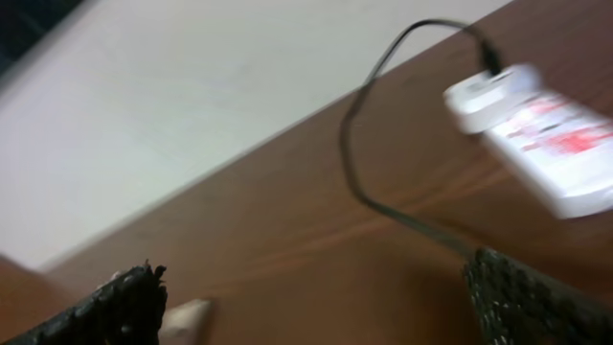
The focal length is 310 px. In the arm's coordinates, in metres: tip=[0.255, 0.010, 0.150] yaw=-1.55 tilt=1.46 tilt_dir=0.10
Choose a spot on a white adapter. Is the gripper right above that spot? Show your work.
White adapter: pixel (548, 135)
Going straight down, the gripper lands: below the picture
Offset right in the picture ≈ 0.150 m
Offset up in the picture ≈ 0.165 m
Picture right, in the arm's axes = (cos(yaw), sin(yaw)) = (cos(-1.55), sin(-1.55)) = (0.021, -1.000)
Picture up, in the arm's axes = (-sin(yaw), cos(yaw)) = (1.000, 0.021)
Move = offset right * picture right + offset up * picture up = 0.150 * (0.021, -1.000) + 0.165 * (1.000, 0.021) = (0.168, -0.147) m
Target = tip + move = (0.255, 0.010) + (0.168, -0.147) = (0.423, -0.137) m
Length of the move = sqrt(0.168^2 + (-0.147)^2) = 0.223 m
Lined up (within 0.02 m)? 0.223 >= 0.02, so no
